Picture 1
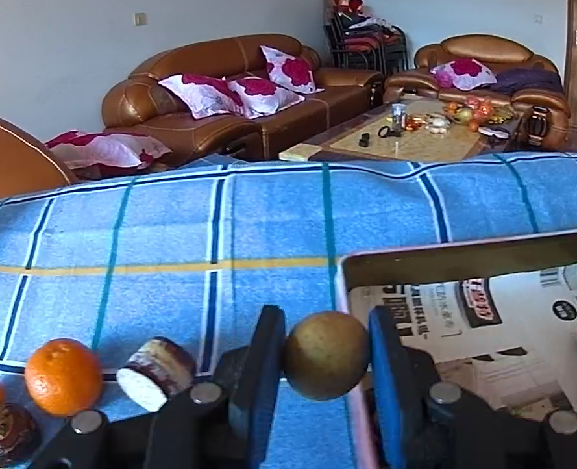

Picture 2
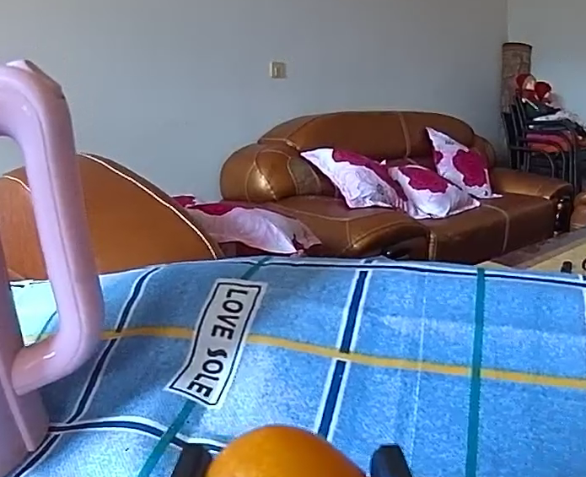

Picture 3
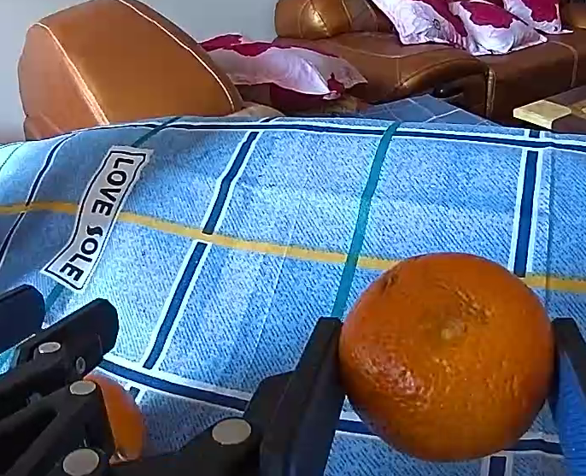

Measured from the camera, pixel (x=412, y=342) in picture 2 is 29.8 centimetres away.
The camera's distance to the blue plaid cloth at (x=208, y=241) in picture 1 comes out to 27.1 centimetres.
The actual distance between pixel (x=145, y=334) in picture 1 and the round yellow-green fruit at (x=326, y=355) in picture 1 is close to 16.7 centimetres.
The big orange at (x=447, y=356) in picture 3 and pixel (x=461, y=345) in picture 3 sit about 0.4 centimetres from each other.
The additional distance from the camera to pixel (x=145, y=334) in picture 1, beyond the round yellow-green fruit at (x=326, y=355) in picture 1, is 12.9 centimetres.
